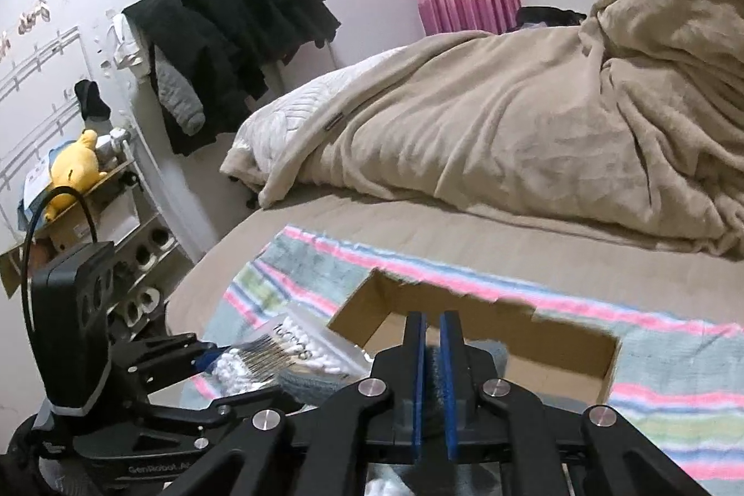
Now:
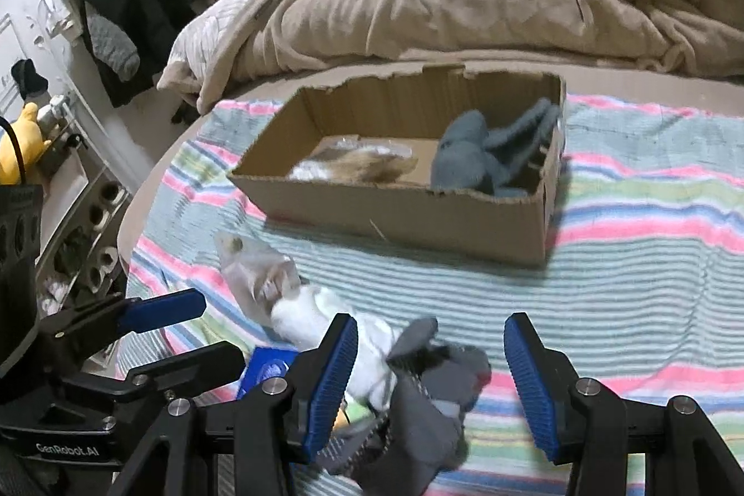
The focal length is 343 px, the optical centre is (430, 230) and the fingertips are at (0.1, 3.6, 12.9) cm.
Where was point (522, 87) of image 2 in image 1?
[582, 338]
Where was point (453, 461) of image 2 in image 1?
out of view
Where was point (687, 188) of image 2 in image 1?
[701, 425]
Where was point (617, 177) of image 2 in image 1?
[645, 411]
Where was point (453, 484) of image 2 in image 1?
out of view
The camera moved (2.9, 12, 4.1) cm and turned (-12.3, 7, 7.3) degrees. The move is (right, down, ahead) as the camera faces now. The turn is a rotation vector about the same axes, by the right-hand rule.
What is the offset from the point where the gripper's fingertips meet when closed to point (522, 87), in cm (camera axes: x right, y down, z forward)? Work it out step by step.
Same point in image 1: (582, 338)
Lens distortion: too large to triangulate
Estimated depth ≈ 22.8 cm
Right of the camera ≈ 6.7 cm
Down from the camera ≈ -10.4 cm
From the fingertips = (right, down, depth) - fingertips = (6.7, -10.4, 22.8) - (0.1, 3.6, 12.9) = (6.6, -14.0, 9.9) cm
Between the fingers? no
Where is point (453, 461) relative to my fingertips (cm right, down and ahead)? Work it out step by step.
Same point in image 1: out of view, so can't triangulate
Estimated depth ≈ 13.8 cm
Right of the camera ≈ 1.1 cm
Down from the camera ≈ 11.1 cm
From the fingertips = (right, down, depth) - fingertips = (1.1, 11.1, 13.8) - (0.1, 3.6, 12.9) = (1.0, 7.5, 0.9) cm
Between the fingers? no
